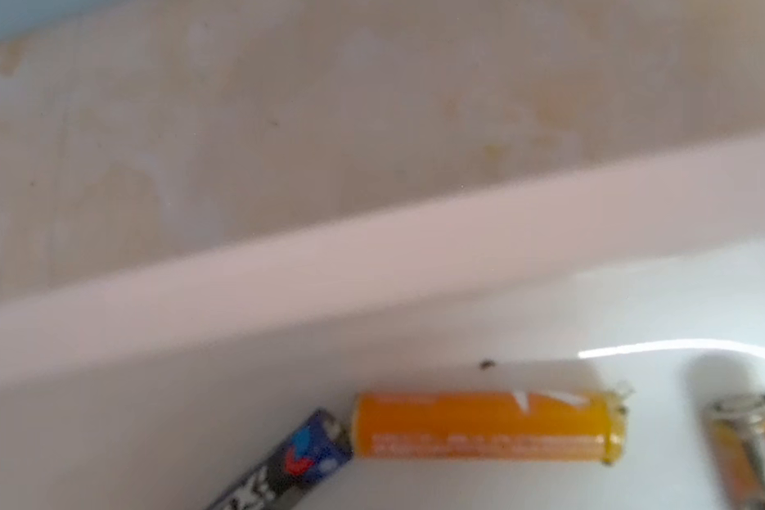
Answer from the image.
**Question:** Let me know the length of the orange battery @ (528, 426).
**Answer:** At full length, the orange battery @ (528, 426) measures close to 4.4 centimeters.

